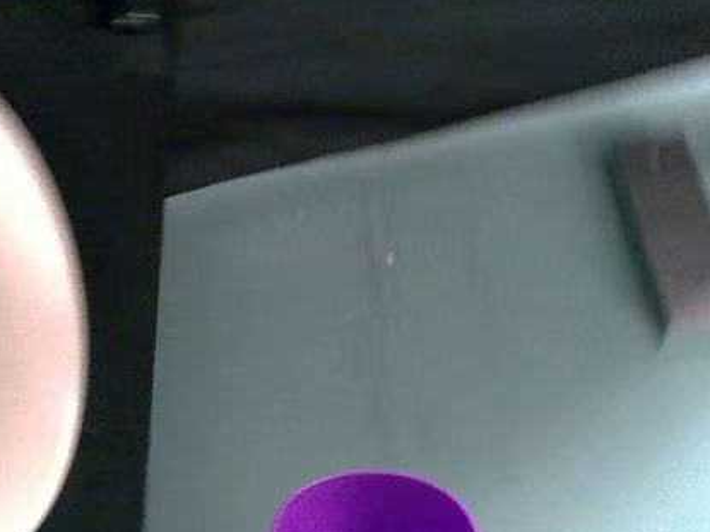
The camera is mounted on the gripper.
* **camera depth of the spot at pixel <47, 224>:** 22.6 centimeters
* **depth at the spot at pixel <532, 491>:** 69.8 centimeters
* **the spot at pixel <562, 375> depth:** 76.0 centimeters
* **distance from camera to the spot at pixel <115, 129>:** 48.6 centimeters
